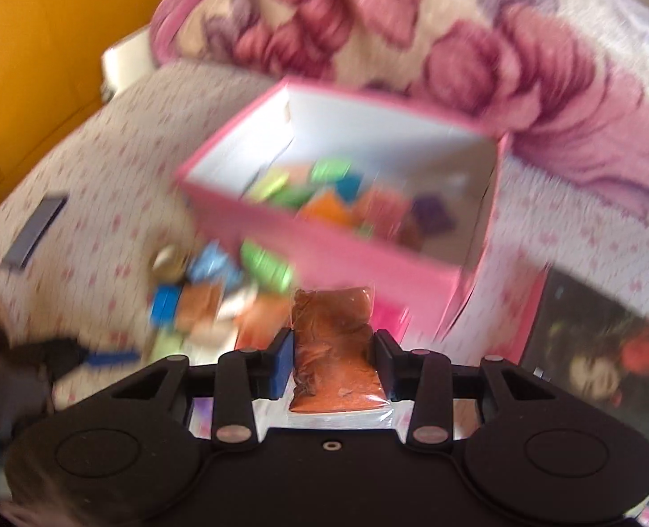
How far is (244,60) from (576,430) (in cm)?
75.0

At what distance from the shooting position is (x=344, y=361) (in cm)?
12.7

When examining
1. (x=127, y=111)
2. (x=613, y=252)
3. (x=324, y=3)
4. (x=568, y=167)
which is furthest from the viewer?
(x=127, y=111)

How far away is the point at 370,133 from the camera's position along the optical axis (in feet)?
1.26

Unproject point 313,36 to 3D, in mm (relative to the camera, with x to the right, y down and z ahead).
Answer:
(-22, -392, 477)

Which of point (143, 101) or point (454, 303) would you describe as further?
point (143, 101)

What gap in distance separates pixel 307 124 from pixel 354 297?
345 mm

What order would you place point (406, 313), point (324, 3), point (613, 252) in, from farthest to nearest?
1. point (324, 3)
2. point (613, 252)
3. point (406, 313)

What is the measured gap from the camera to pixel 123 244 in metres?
0.38

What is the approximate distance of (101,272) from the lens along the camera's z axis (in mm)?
355

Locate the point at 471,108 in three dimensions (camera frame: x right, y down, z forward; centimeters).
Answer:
(20.4, -21.6, 39.4)

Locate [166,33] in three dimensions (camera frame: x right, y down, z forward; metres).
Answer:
(-0.414, -0.593, 0.634)

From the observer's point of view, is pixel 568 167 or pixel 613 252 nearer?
pixel 613 252

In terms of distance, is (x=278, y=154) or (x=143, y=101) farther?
(x=143, y=101)

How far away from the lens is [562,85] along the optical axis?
0.29 meters

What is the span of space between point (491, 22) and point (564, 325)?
0.38 metres

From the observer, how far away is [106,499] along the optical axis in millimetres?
33

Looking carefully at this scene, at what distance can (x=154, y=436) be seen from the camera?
0.169ft

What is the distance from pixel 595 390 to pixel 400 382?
262mm

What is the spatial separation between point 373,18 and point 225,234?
1.241 ft

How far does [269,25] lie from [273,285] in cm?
52.7

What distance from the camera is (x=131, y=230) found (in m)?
0.39

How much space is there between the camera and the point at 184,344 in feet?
0.88
